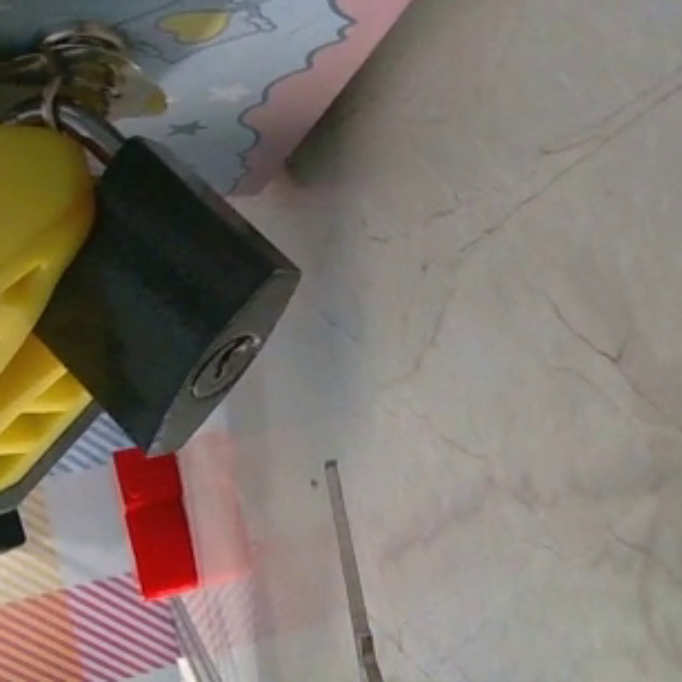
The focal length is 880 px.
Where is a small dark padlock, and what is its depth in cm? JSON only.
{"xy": [174, 289], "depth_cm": 10.8}
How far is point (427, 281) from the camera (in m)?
0.143
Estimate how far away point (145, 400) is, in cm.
11.2
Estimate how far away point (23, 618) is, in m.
0.651
